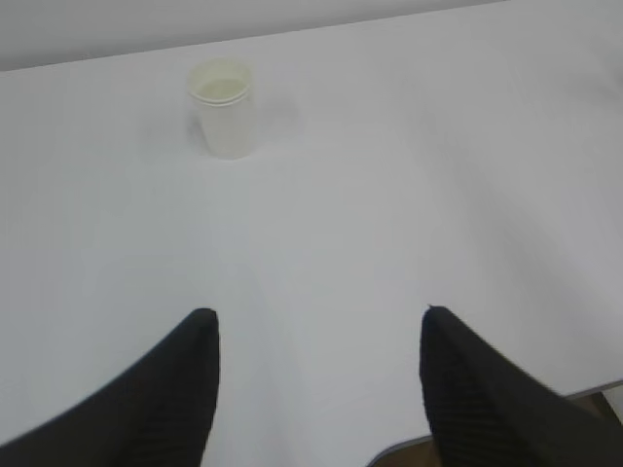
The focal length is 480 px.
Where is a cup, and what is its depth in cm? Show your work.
Location: (217, 83)
Endpoints: (217, 58), (227, 159)
Apparent size = √((227 − 217)² + (159 − 58)²) = 101 px
Real size ≈ 10.4 cm
Depth = focal length × real size ÷ apparent size = 480 × 10.4 ÷ 101 = 49.4 cm
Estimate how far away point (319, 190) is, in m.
0.491
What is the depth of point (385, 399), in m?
0.353
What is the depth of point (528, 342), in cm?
38.0
